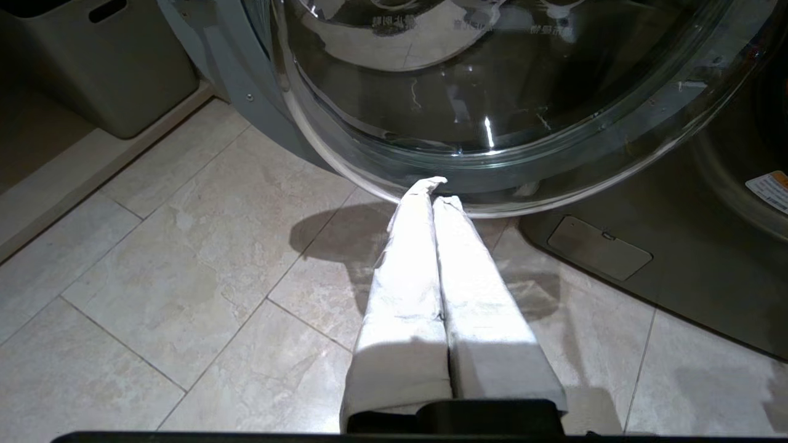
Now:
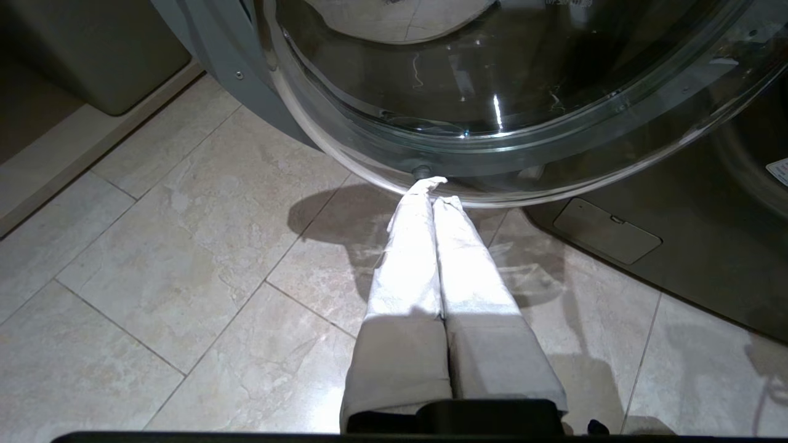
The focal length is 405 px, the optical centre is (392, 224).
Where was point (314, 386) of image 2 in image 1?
[315, 401]
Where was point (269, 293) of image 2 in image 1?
[270, 310]
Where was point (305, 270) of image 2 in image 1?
[306, 287]
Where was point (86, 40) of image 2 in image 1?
[102, 68]
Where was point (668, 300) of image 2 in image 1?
[663, 316]
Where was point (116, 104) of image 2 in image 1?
[126, 128]
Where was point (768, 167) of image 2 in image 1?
[748, 184]
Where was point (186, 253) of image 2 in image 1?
[190, 271]
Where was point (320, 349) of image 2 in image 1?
[320, 365]
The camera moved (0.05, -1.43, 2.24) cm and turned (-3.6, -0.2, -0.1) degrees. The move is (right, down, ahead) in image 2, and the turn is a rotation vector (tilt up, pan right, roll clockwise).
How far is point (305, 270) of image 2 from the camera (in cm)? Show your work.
Same point in image 1: (306, 287)
Lens distortion: small
Corrected for the turn = (306, 287) rotated by (3.6, 0.2, 0.1) degrees = (308, 261)
Shift in y = 261 - 270 = -9 px, too small to triangulate
Estimated depth ≈ 77.3 cm
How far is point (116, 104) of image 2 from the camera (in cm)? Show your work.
Same point in image 1: (126, 128)
Lens distortion: small
Corrected for the turn = (126, 128) rotated by (3.6, 0.2, 0.1) degrees = (124, 100)
Shift in x = 124 - 116 = 8 px, too small to triangulate
Estimated depth ≈ 85.3 cm
